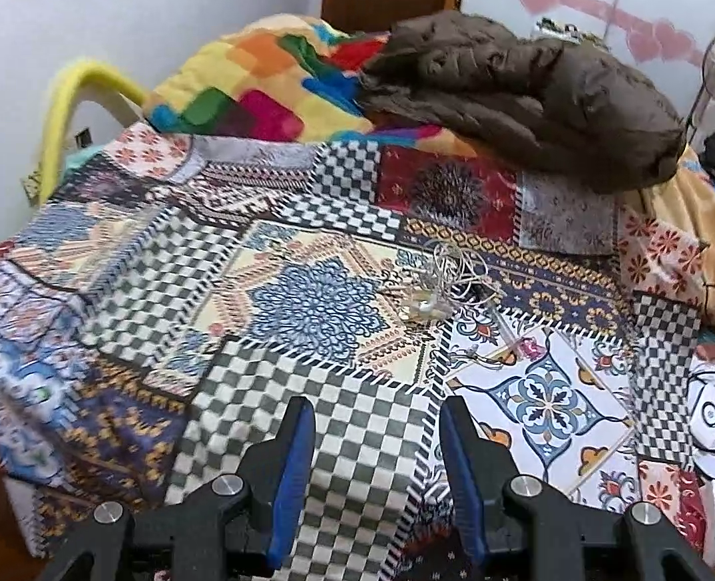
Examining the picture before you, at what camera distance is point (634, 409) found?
32.4 cm

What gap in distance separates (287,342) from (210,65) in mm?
640

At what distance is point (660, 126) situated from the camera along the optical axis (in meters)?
0.360

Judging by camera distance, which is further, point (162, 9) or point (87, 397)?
point (162, 9)

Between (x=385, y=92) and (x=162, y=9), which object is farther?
(x=162, y=9)

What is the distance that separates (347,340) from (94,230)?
1.154 feet

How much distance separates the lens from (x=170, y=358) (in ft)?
1.121

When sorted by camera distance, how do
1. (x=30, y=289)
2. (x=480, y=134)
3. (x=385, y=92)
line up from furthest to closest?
1. (x=385, y=92)
2. (x=480, y=134)
3. (x=30, y=289)

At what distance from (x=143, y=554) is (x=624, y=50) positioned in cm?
243.2

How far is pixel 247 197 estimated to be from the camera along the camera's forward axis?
521 millimetres

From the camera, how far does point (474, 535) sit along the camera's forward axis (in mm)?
68

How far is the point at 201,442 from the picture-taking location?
29.4cm

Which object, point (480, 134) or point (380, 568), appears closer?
point (380, 568)

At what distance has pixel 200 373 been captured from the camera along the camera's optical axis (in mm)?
333

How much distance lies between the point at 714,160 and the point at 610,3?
111.9 cm

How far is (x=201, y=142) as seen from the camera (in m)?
0.666

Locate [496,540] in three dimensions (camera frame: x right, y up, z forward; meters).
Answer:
(0.026, -0.047, 0.064)

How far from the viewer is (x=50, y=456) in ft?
0.915

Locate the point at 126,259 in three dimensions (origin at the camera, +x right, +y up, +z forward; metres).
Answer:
(-0.254, 0.035, 0.399)

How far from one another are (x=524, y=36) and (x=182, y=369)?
215.5 cm

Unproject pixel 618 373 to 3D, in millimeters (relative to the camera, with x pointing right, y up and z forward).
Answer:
(268, -84, 353)

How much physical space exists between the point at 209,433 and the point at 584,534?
0.293m

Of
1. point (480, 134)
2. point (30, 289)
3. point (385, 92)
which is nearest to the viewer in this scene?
point (30, 289)
